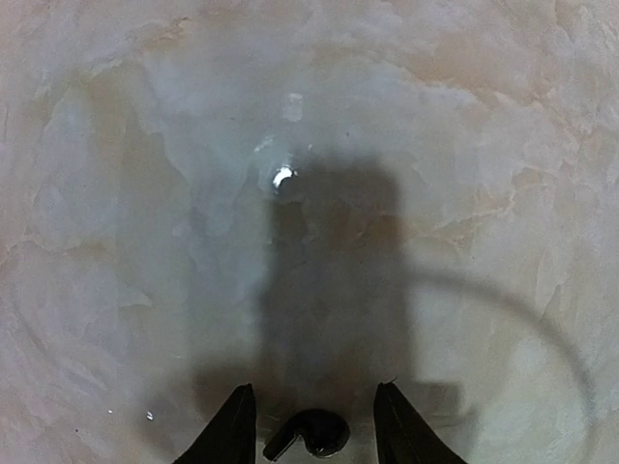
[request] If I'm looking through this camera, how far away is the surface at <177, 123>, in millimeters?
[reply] 89 millimeters.
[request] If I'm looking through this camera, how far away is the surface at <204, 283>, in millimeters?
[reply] 92 millimeters.
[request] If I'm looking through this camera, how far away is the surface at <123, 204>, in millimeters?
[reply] 91 millimeters.
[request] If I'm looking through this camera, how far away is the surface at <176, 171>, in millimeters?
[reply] 90 millimeters.
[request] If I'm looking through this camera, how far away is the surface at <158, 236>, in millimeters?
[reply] 91 millimeters.
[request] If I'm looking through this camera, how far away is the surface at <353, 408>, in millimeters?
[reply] 95 millimeters.
